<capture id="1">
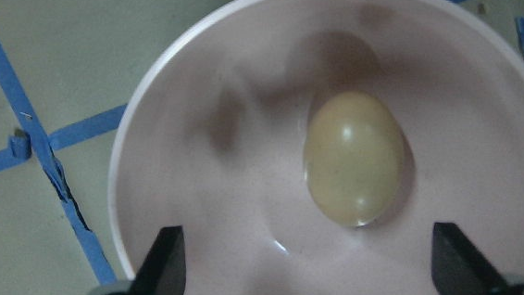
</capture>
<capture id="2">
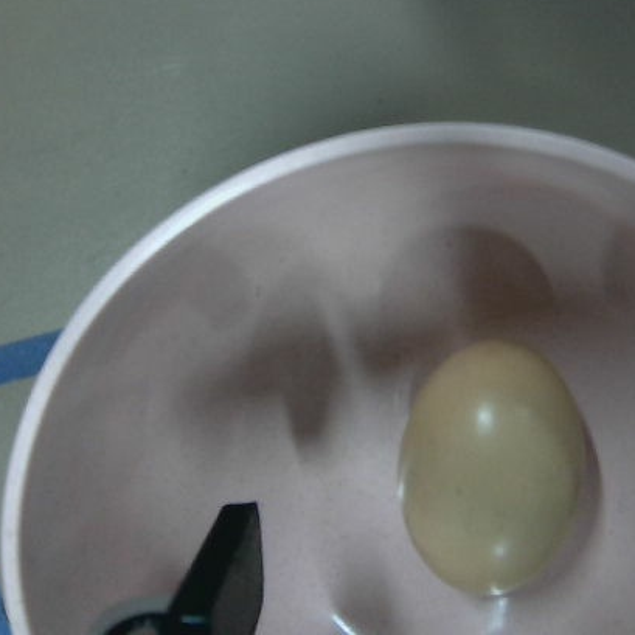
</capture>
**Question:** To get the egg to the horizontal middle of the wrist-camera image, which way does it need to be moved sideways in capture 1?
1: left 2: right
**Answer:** 1: left

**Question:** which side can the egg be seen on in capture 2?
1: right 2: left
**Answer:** 1: right

